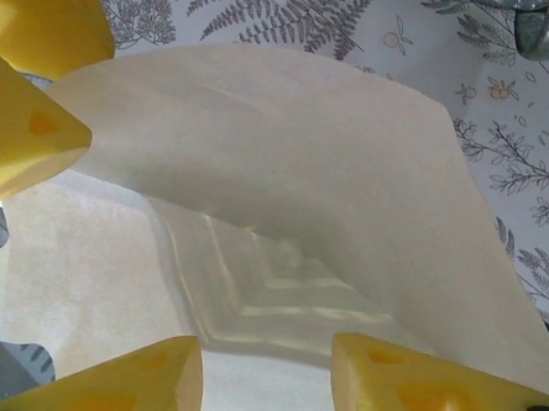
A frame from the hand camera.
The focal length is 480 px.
- Next, the distance between the point at x=116, y=25 and the point at x=26, y=365. I need it in cm. A rough figure will do.
= 25
- what depth is the point at x=42, y=0 at
I need it in cm. A rough figure will do.
= 9
- Does the point at x=366, y=390 fall at a range of less than 4 centimeters from the camera?
= No.
